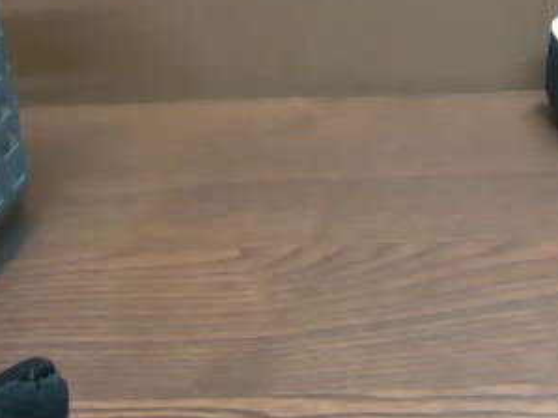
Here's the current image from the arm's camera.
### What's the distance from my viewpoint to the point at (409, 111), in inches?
The distance from the camera to the point at (409, 111) is 22.4 inches.

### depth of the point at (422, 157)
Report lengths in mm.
The distance from the camera to the point at (422, 157) is 493 millimetres.

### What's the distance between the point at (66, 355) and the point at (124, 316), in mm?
Going straight from the point at (66, 355) to the point at (124, 316) covers 37 millimetres.

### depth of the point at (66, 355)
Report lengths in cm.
The estimated depth of the point at (66, 355) from the camera is 35.7 centimetres.

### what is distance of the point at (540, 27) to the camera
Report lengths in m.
From the lens, the point at (540, 27) is about 0.554 metres away.

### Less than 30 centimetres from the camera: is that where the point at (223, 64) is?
no

